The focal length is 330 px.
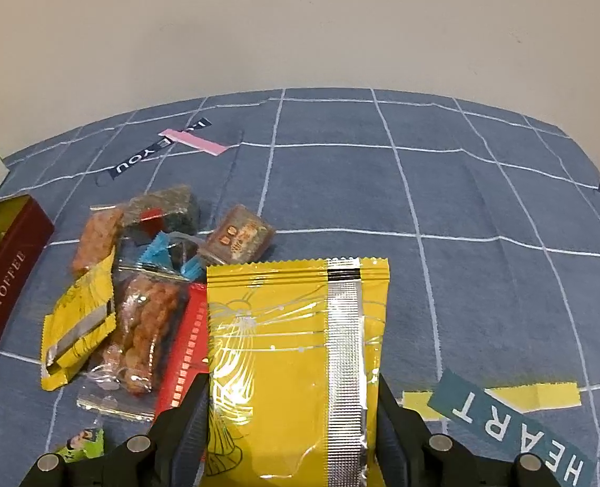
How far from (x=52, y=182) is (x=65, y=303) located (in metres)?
0.28

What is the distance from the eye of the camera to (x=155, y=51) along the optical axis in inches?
15.88

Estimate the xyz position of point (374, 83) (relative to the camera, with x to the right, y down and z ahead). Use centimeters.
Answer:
(10.8, -23.9, 43.0)

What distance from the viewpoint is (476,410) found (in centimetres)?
14.8

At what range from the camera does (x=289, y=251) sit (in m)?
0.23

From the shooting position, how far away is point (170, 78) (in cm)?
43.7

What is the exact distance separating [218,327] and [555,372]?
21.4 centimetres

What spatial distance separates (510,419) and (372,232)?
6.43 inches

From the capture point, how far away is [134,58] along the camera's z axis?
1.335 feet

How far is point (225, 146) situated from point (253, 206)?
112 millimetres

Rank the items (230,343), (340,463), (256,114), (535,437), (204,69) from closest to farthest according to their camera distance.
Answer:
(340,463) < (230,343) < (535,437) < (256,114) < (204,69)

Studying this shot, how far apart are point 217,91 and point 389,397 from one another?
0.49 meters

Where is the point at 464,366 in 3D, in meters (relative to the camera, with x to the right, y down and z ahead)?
(0.100, 0.070, 0.168)

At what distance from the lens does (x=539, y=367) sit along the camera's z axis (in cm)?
16.0

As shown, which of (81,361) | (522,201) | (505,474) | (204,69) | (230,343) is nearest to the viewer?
(505,474)

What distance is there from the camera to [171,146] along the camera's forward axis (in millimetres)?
358

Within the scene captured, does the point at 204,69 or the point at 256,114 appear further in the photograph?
the point at 204,69

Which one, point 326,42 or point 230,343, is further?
point 326,42

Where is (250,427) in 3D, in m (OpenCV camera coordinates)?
(-0.015, 0.056, 0.087)

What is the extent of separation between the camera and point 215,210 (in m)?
0.27

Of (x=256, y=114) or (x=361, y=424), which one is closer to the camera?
(x=361, y=424)

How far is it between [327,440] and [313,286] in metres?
0.05

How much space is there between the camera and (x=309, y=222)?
254 mm
